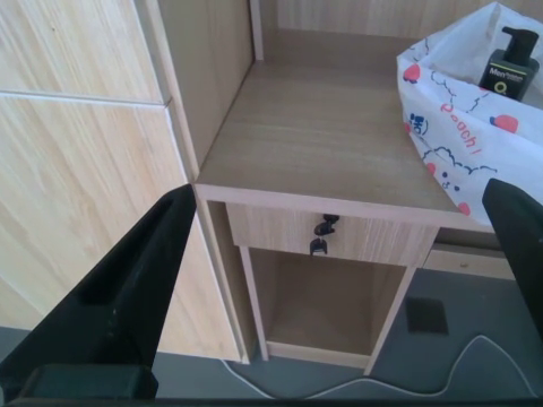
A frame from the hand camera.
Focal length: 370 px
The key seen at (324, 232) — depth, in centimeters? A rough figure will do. About 47 centimeters from the camera.
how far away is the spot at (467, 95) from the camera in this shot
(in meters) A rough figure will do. Around 0.40 meters.
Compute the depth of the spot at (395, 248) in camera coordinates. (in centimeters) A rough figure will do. Depth: 50 centimeters.
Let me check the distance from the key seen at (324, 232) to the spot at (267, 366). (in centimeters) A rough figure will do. The distance is about 61 centimeters.
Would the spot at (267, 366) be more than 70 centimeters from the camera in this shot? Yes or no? Yes
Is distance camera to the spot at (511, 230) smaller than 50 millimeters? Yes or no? No
